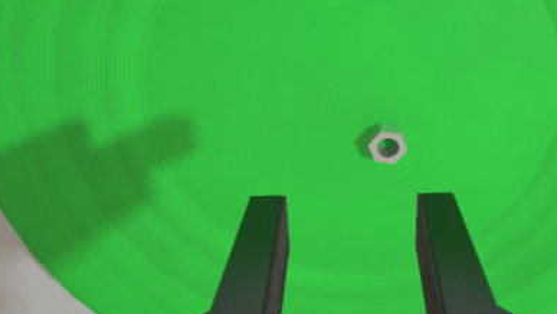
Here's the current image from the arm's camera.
Operator: what sideways move puts the gripper in line with the nut? In centimeters, please. Answer in JSON. Positive means right.
Robot: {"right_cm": 1.6}
Operator: Sideways distance, fingertips to the plate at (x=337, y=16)? In centimeters, please. Answer in JSON. Use signs: + is right.
Robot: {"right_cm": -0.4}
Operator: Could you estimate how far the point at (x=425, y=88) is from the fingertips of the gripper? In centimeters, please. Answer in JSON.
Robot: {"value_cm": 9.9}
